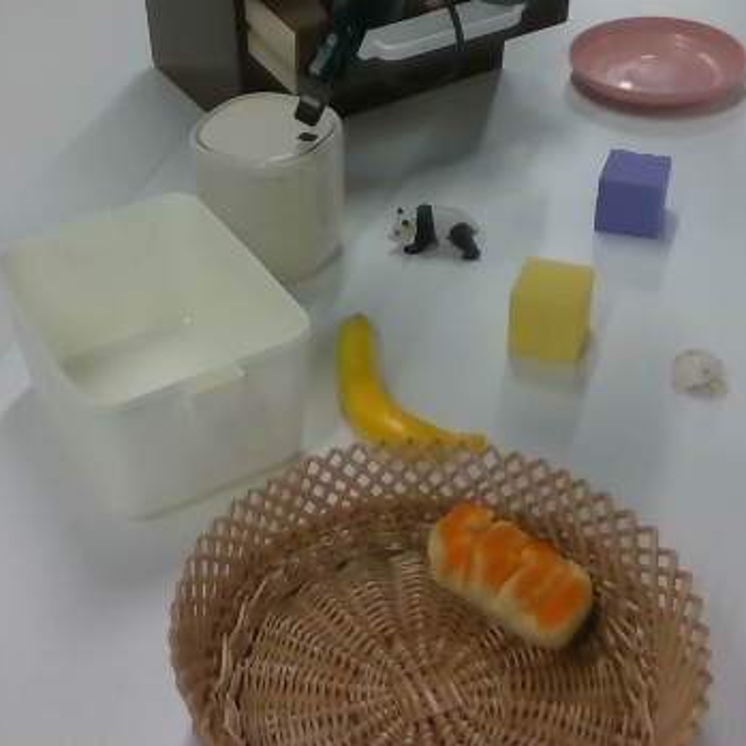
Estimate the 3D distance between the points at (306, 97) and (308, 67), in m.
0.076
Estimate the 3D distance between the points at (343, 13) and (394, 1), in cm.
4.2
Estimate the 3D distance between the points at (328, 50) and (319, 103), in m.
0.078
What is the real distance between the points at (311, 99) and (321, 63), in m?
0.078
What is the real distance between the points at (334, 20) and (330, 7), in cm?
1.1
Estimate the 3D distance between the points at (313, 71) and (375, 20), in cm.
6.4
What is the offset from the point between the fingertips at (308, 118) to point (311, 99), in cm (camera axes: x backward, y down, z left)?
2.8, -1.3, -0.1
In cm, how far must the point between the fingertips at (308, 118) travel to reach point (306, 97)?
3.3
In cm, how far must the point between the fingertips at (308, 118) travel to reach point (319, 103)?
3.4
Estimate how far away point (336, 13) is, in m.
1.041
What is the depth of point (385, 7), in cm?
103.5
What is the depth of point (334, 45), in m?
1.057
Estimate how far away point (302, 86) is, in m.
1.093
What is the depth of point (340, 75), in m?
1.098
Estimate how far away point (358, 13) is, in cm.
103.5
